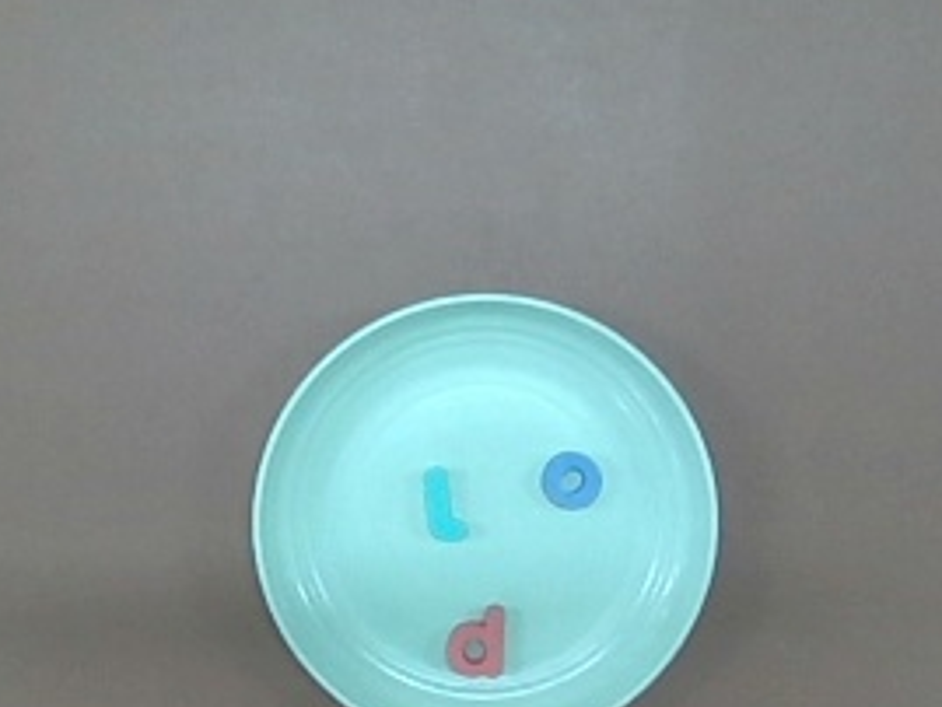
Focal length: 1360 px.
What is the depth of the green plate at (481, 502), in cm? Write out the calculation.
Physical size ~ 19.6 cm
Opposite edges: (253, 523), (716, 523)
Apparent size = 716 - 253 = 463 px
Distance = focal length * physical size / apparent size = 1360 * 19.6 / 463 = 57.6 cm
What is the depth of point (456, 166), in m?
0.584
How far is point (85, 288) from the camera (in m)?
0.593
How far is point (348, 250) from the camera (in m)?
0.589
